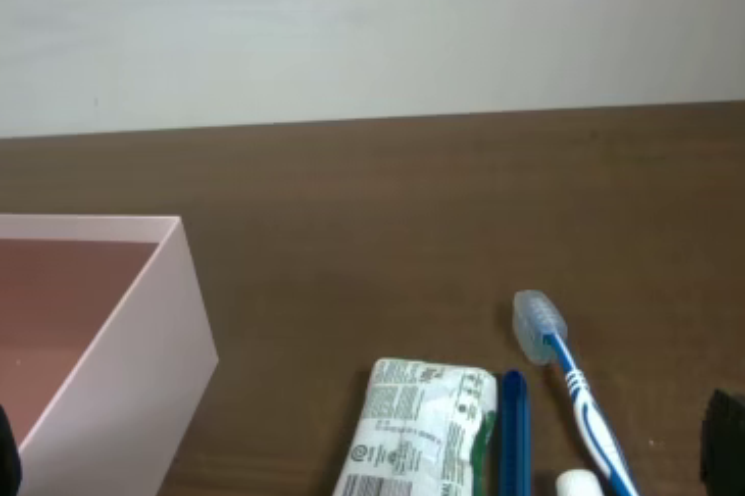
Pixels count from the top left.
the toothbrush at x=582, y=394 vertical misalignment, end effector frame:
0.128 meters down
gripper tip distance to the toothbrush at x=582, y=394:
0.230 meters
